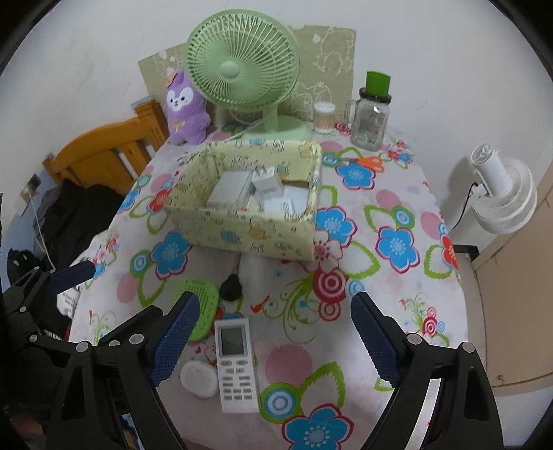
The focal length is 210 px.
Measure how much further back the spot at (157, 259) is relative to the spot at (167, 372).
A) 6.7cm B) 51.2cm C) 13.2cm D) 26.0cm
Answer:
D
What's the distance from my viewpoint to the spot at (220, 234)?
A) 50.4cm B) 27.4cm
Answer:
B
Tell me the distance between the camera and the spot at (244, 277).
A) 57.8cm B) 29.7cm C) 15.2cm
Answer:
B
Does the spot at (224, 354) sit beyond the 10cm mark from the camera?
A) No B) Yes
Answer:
B
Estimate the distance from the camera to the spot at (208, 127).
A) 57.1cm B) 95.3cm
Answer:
A
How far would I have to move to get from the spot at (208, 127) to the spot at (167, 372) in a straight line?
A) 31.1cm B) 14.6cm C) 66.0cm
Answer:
C
